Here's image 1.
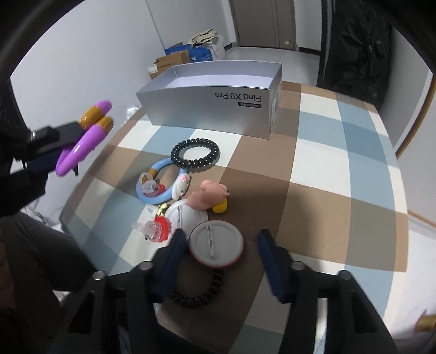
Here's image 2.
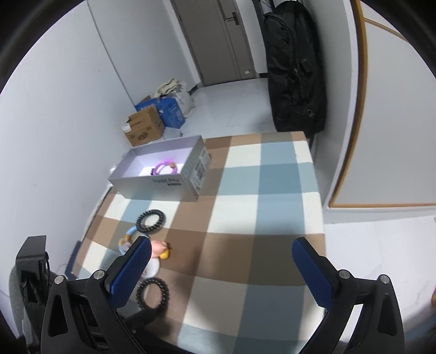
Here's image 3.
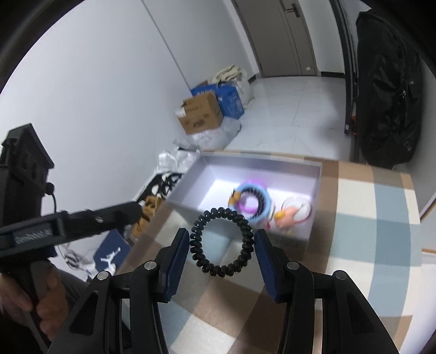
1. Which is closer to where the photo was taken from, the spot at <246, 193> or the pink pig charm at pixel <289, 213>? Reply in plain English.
The pink pig charm at pixel <289, 213>, it seems.
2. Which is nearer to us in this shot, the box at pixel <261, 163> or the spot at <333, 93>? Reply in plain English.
The box at pixel <261, 163> is the nearer one.
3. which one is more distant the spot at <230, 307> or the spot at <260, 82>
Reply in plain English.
I'd go with the spot at <260, 82>.
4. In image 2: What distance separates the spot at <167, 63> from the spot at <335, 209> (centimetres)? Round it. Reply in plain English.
About 215 cm, straight-line.
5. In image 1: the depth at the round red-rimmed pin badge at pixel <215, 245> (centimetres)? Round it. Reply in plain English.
I'd say 12 cm.
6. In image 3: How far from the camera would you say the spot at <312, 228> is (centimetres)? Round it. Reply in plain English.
That's 19 cm.
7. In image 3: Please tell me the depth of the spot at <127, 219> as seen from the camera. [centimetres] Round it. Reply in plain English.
Depth: 12 cm.
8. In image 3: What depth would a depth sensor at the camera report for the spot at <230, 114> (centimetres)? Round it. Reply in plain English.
The spot at <230, 114> sits about 123 cm away.
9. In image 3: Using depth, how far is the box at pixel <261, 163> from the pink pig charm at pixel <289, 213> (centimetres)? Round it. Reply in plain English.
About 8 cm, straight-line.
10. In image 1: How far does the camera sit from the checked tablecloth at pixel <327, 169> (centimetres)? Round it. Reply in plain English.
I'd estimate 14 cm.
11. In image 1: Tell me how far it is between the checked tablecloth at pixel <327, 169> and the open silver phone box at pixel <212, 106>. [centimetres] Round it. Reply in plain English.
Roughly 14 cm in a straight line.
